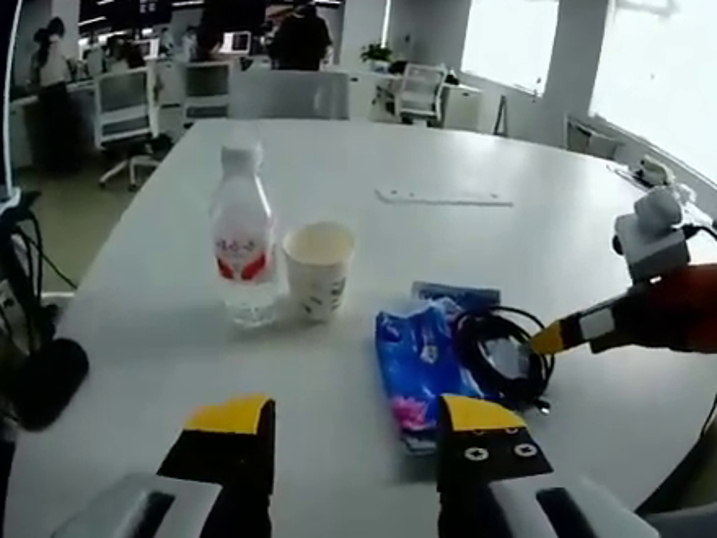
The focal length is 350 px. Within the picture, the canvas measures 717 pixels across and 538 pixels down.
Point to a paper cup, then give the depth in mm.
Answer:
(316, 268), 289 mm

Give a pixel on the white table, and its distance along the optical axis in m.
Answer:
(362, 170), 0.688 m

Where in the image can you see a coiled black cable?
[501,352]

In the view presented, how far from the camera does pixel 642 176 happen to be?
1191 mm

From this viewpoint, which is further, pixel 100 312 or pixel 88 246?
pixel 88 246

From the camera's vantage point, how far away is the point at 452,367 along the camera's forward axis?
276mm

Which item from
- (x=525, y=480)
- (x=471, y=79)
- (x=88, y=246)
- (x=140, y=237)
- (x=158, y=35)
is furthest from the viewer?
(x=471, y=79)

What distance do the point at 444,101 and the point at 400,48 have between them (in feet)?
11.633

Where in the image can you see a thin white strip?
(439, 198)

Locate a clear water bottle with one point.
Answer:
(245,233)

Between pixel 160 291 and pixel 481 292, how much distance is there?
1.164 ft

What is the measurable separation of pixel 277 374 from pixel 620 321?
0.296 m

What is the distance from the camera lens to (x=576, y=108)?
2396mm

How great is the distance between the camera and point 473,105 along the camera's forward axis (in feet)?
10.558

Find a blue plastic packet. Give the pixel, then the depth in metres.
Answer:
(414, 369), 0.282 metres

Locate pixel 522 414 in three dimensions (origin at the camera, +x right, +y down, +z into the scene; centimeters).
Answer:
(14.7, 13.3, 26.7)

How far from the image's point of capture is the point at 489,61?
349.7 centimetres

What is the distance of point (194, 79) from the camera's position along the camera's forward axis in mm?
2161

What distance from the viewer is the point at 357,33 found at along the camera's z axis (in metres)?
4.893

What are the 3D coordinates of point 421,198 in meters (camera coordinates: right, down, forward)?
(0.114, -0.127, 0.608)

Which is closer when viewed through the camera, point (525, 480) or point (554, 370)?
point (525, 480)

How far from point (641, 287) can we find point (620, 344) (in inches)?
2.28

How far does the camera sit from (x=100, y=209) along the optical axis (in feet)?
6.123
